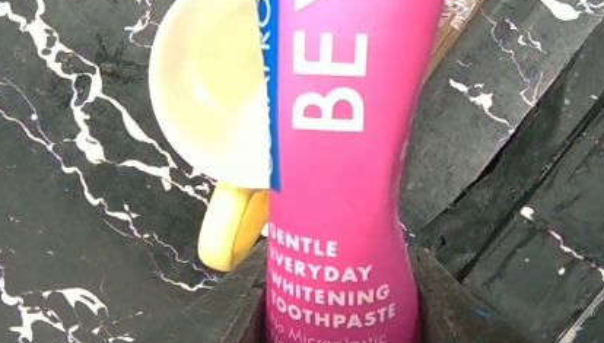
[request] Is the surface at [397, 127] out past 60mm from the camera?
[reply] yes
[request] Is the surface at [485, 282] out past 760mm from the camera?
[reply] no
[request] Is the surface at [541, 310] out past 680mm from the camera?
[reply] no
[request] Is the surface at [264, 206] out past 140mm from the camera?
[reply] yes
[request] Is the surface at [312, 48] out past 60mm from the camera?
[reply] yes
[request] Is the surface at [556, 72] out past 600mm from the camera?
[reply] no
